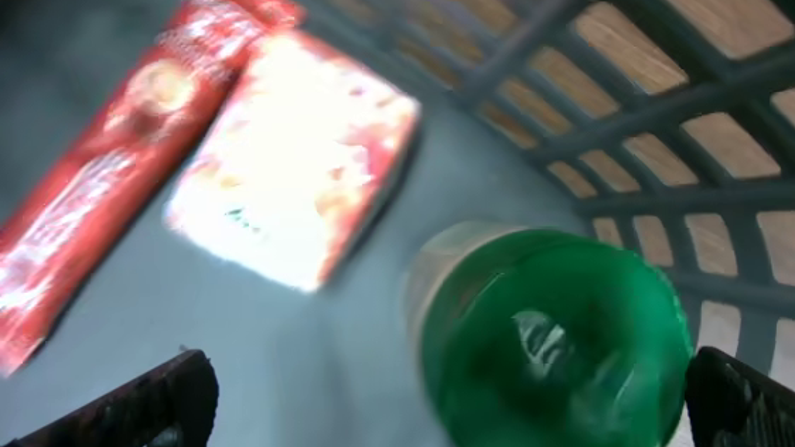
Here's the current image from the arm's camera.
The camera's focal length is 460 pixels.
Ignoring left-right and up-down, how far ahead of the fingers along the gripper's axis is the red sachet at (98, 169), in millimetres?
Approximately 71 millimetres.
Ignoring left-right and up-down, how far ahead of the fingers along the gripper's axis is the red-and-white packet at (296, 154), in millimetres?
Approximately 79 millimetres.
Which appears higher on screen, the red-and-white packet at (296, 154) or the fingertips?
The red-and-white packet at (296, 154).
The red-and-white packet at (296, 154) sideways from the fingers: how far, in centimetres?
5.4 centimetres to the left.
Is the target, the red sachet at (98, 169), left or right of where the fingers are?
Left.
